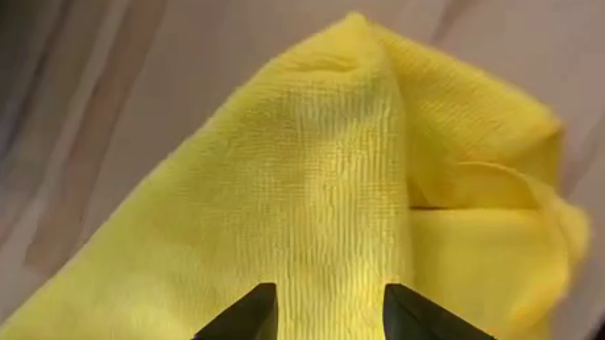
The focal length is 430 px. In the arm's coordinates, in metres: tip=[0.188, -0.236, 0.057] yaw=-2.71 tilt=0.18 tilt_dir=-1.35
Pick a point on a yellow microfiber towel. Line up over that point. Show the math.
Yellow microfiber towel: at (363, 177)
Going straight down, the gripper lands at: (322, 267)
Gap right in the picture ≈ 0.013 m
Gap up in the picture ≈ 0.030 m
Picture right, in the arm's axes = (cos(yaw), sin(yaw)) = (cos(-2.71), sin(-2.71)) = (-0.908, -0.418)
Picture up, in the arm's axes = (-sin(yaw), cos(yaw)) = (0.418, -0.908)
Move = gap right × picture right + gap up × picture up = 0.013 × (-0.908, -0.418) + 0.030 × (0.418, -0.908) = (0.001, -0.033) m
Target = tip + move = (0.188, -0.236) + (0.001, -0.033) = (0.189, -0.269) m
Length of the move = √(0.001² + (-0.033)²) = 0.033 m
Already lined up (within 0.02 m)? 0.033 ≥ 0.02, so no
